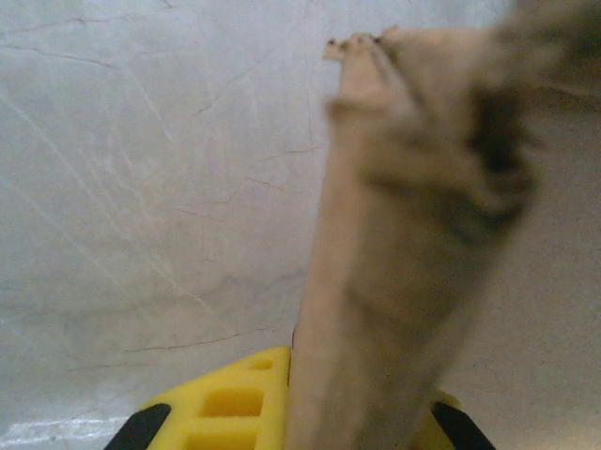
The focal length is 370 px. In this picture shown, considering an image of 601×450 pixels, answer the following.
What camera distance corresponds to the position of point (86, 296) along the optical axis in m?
0.081

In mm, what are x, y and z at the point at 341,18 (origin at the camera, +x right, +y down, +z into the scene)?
(14, -61, 107)

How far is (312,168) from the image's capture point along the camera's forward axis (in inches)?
4.42

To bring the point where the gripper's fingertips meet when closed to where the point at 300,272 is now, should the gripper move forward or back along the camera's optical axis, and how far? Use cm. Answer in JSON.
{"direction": "forward", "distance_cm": 2.5}

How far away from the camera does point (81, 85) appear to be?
73 mm

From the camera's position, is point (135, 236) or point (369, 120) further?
point (369, 120)

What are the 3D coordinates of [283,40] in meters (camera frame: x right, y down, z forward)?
(-0.003, -0.049, 0.097)

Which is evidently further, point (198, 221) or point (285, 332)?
point (285, 332)

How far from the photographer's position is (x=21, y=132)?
0.225 feet

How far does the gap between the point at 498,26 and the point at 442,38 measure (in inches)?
1.58

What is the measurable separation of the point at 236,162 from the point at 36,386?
0.068 meters

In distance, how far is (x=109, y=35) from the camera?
2.90 inches

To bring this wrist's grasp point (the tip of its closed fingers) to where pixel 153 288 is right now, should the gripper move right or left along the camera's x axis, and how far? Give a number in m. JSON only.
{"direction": "left", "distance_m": 0.036}

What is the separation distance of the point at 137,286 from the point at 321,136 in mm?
66

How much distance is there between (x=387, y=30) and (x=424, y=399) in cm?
10.9

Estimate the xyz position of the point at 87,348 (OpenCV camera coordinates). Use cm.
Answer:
(-4.7, 2.8, 8.4)

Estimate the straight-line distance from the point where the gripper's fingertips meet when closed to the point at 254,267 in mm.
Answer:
30

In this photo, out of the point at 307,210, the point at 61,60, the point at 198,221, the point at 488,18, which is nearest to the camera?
the point at 61,60

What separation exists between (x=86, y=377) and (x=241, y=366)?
0.038 m

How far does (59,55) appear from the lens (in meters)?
0.070

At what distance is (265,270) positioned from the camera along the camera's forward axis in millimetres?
110

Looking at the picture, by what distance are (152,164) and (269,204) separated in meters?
0.034

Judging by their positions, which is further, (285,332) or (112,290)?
(285,332)

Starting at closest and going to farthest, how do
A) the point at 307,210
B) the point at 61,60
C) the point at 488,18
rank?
the point at 61,60
the point at 307,210
the point at 488,18

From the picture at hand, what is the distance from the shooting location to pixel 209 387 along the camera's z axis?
70mm

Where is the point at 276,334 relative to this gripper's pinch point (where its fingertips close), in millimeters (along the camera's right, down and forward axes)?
(-7, -1, 25)

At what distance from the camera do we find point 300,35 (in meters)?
0.100
